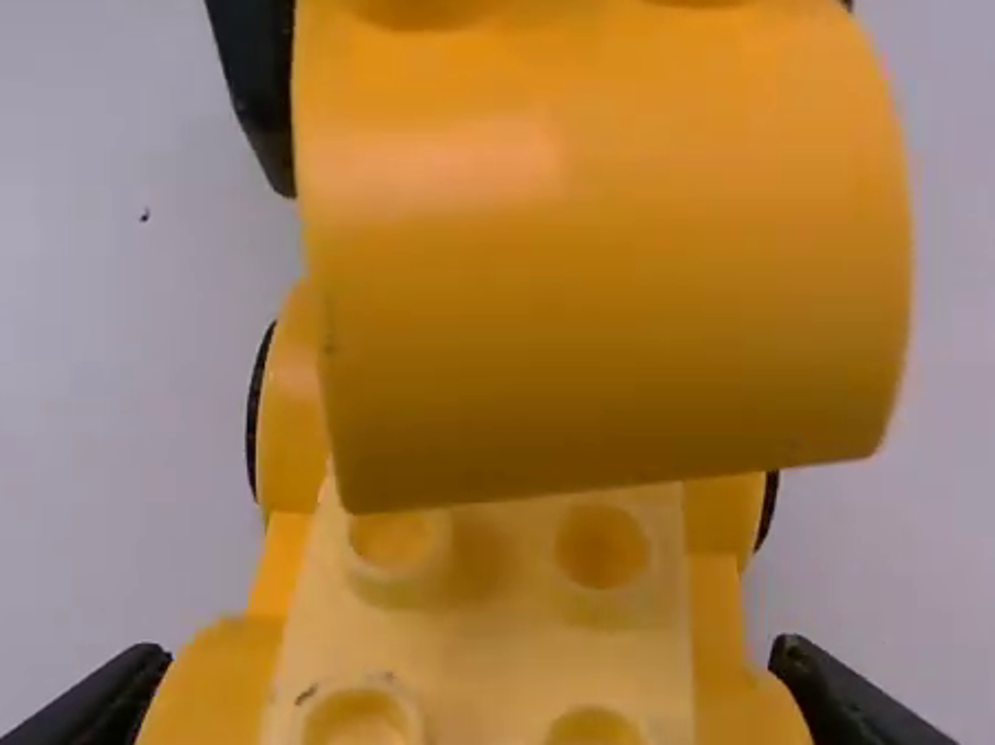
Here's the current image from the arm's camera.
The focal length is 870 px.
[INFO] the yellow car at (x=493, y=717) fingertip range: 3.9 centimeters.
